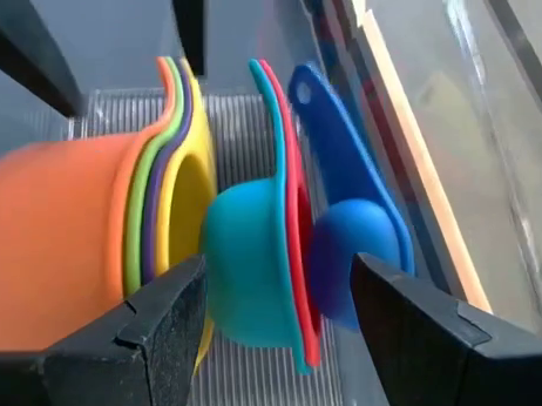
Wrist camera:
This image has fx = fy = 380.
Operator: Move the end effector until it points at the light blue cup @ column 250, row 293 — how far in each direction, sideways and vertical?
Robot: Left: 1.2 centimeters, down: 0.7 centimeters.
